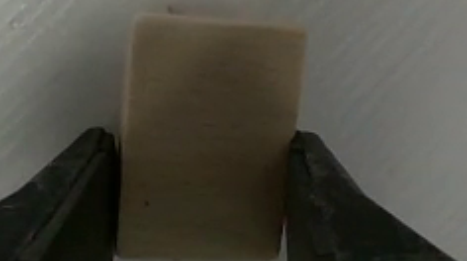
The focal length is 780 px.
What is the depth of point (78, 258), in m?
0.11
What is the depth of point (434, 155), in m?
0.17
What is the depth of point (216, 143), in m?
0.14
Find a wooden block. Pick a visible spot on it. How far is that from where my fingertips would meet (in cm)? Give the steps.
Where the fingertips would meet: at (202, 150), depth ≈ 14.9 cm
Wooden block: at (212, 84), depth ≈ 13.3 cm
Ahead = object depth − fingertip depth = 13.3 − 14.9 = -1.6 cm
Right of the fingertips ≈ 0.2 cm
Down from the fingertips ≈ -1.3 cm
Straight-line distance = √(ahead² + right² + down²) = √((-1.6)² + 0.2² + (-1.3)²) = 2.1 cm
